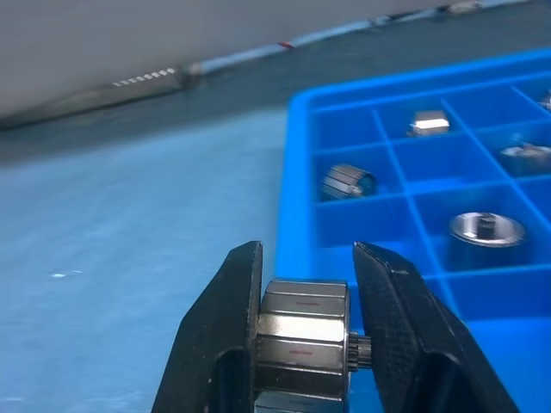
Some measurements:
Input: What's the range from the camera to point 413,218?
(a) 9.8 centimetres (b) 16.7 centimetres (c) 5.8 centimetres (d) 3.4 centimetres
Output: b
Input: Where along the depth axis is point 33,325, counting from the camera?
(a) 20.9 centimetres (b) 75.9 centimetres (c) 39.9 centimetres (d) 144.6 centimetres
Output: a
Input: How far apart, point to point, are point 413,218 and point 318,330?
(a) 6.8 centimetres (b) 10.7 centimetres
Output: b
Input: Which one's further back, point 180,59 or point 318,330?
(a) point 318,330 (b) point 180,59
Output: b
Input: Roughly how far is point 33,325 from point 328,46 in the actual scene?
(a) 26.4 centimetres (b) 13.3 centimetres (c) 52.5 centimetres (d) 6.7 centimetres
Output: c
Input: How far does the camera sit from point 469,351?
(a) 9.4 centimetres (b) 6.0 centimetres (c) 14.6 centimetres (d) 22.8 centimetres
Output: b
